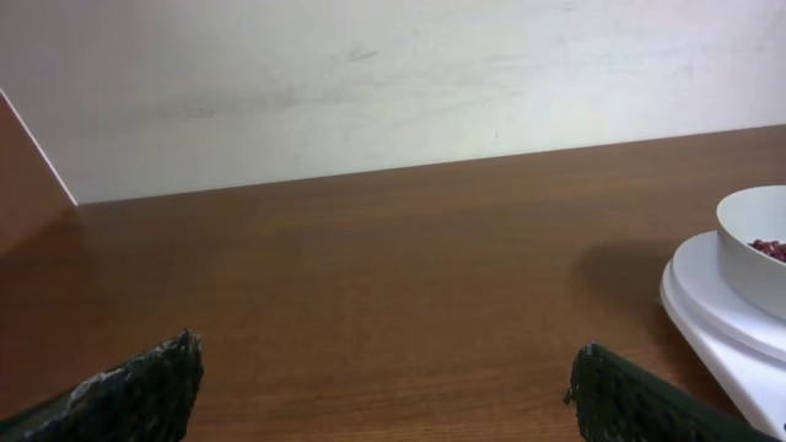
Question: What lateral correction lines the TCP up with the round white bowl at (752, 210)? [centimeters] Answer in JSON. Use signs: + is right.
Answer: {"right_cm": 26.7}

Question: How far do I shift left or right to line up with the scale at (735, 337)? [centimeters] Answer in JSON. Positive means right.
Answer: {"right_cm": 21.6}

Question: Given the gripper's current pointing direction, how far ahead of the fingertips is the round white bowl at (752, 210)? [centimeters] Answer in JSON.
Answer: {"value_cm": 19.7}

